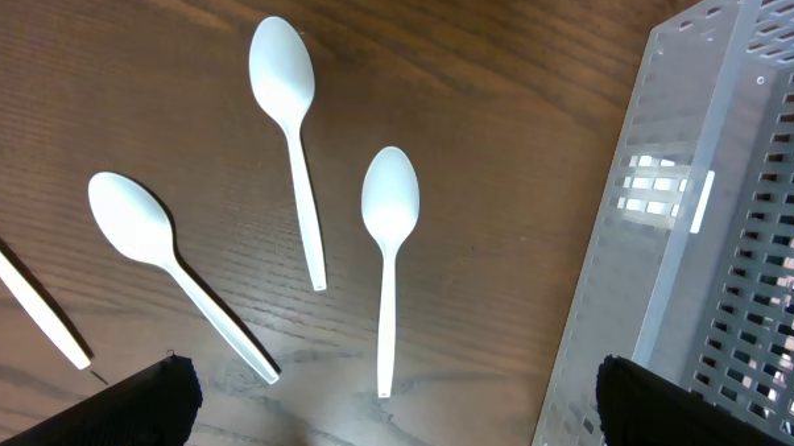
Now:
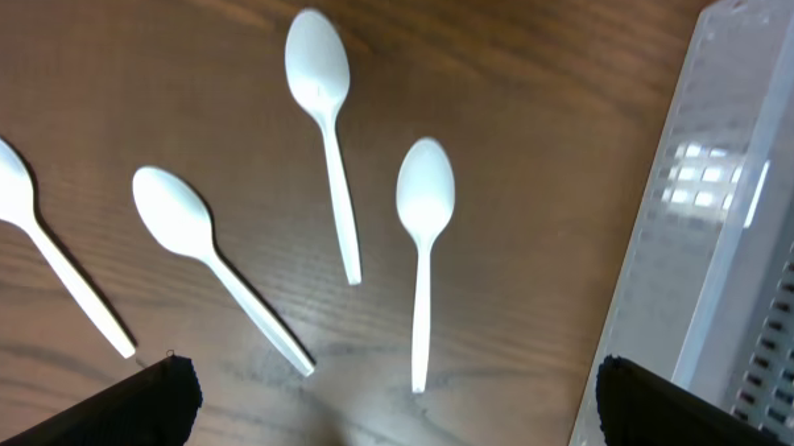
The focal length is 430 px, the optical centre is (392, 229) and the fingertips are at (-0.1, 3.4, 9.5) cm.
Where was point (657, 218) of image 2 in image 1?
[613, 225]
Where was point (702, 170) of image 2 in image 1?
[653, 180]
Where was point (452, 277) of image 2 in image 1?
[416, 282]
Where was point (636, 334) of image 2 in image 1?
[594, 337]
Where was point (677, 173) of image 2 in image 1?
[631, 182]
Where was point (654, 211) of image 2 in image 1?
[611, 218]
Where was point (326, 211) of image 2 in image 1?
[290, 217]
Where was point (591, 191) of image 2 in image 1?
[551, 199]
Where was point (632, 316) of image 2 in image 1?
[590, 319]
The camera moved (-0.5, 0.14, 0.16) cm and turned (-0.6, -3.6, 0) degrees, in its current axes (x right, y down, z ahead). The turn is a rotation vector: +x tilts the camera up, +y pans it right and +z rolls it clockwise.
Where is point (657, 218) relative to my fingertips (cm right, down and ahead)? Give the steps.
In image 1: (613, 225)
Lens distortion: small
Corrected for the turn = (613, 225) rotated by (0.6, 3.6, 0) degrees = (648, 220)
Shift in x = 648 - 657 = -9 px, too small to triangulate
Depth by eye ≈ 26.5 cm
Right of the camera ≈ 16.5 cm
Down from the camera ≈ -0.7 cm
From the fingertips = (right, down, depth) - fingertips = (16.5, -0.7, 26.5) - (-0.1, 3.4, 9.5) = (16.6, -4.1, 17.0) cm
Is that point where the fingertips would close? no
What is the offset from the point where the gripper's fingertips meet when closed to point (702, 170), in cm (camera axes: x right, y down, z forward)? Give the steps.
In image 1: (653, 180)
Lens distortion: small, but there's too little parallax to triangulate reliably
Depth by eye ≈ 23.2 cm
Right of the camera ≈ 17.0 cm
Down from the camera ≈ -3.2 cm
From the fingertips = (right, down, depth) - fingertips = (17.0, -3.2, 23.2) - (-0.1, 3.4, 9.5) = (17.1, -6.6, 13.7) cm
Is that point where the fingertips would close? no
